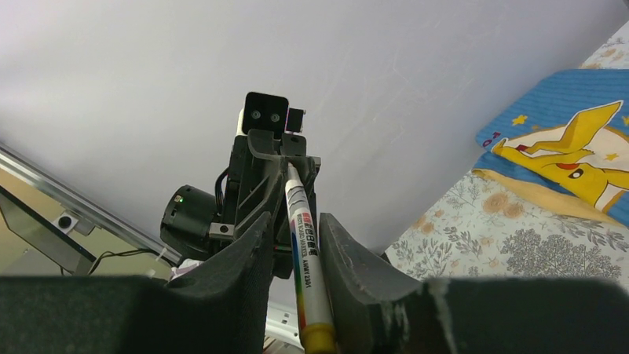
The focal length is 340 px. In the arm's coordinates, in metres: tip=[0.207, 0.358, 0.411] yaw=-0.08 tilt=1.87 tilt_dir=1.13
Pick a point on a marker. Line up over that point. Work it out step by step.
Marker: at (316, 319)
Going straight down, the gripper lands at: (297, 219)
Error right in the image ≈ 0.004 m
Error up in the image ≈ -0.057 m
Image right, in the arm's axes = (cos(yaw), sin(yaw)) = (cos(-0.08), sin(-0.08)) = (0.997, -0.080)
Image up, in the arm's axes = (-sin(yaw), cos(yaw)) = (0.080, 0.997)
Move = error right * image right + error up * image up = 0.004 * (0.997, -0.080) + (-0.057) * (0.080, 0.997) = (-0.001, -0.057) m
New position = tip + move = (0.207, 0.358) + (-0.001, -0.057) = (0.206, 0.301) m
Distance to move = sqrt((-0.001)^2 + (-0.057)^2) = 0.057 m
Lined up before the move (within 0.02 m)? 0.057 >= 0.02, so no
